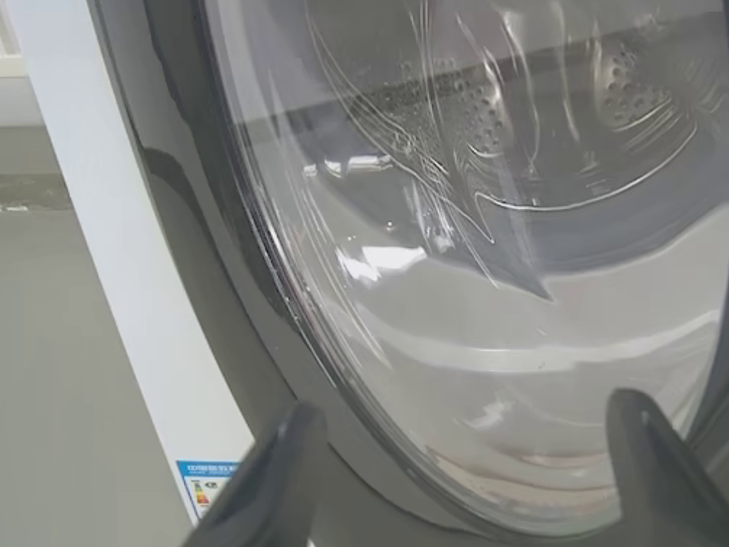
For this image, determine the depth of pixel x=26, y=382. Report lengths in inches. I'd estimate 35.9 in.
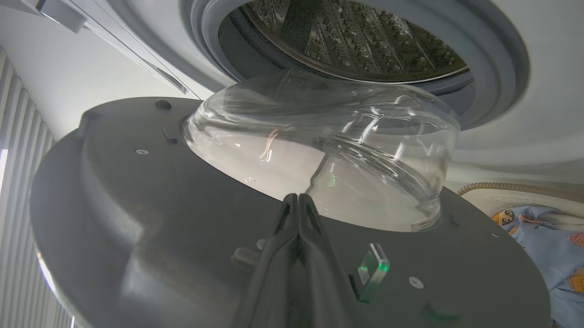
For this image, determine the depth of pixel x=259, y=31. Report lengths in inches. I'd estimate 12.0 in.
